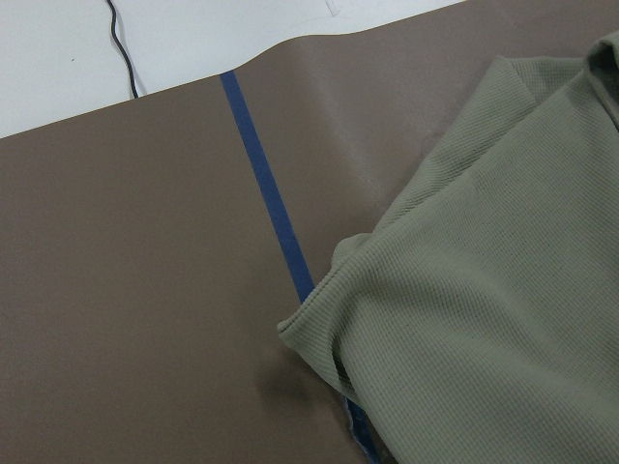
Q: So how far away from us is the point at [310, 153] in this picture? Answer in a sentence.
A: Its depth is about 11.2 inches.
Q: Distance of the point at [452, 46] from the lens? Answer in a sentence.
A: The depth is 12.4 inches.
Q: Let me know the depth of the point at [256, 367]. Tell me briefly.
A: 9.3 inches, roughly.
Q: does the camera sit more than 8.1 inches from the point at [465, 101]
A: Yes.
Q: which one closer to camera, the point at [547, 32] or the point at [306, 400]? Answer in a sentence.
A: The point at [306, 400] is closest.
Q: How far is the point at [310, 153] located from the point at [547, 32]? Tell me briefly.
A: ~7.6 inches
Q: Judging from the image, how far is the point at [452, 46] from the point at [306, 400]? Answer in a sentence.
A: I'd say 10.0 inches.
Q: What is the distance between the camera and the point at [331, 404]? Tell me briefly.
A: Close to 8.9 inches.
